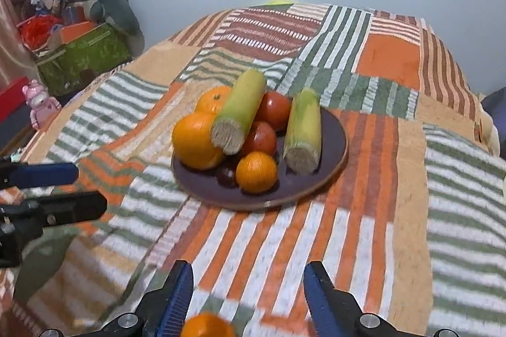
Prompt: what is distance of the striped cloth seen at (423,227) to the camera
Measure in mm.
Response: 210 mm

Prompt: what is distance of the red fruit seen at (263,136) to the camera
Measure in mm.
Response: 256 mm

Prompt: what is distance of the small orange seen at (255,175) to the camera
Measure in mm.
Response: 236 mm

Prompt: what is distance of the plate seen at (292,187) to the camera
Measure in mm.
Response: 243 mm

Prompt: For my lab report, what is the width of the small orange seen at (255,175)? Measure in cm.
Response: 3.6 cm

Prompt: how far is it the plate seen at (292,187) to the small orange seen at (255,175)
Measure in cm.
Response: 3.6 cm

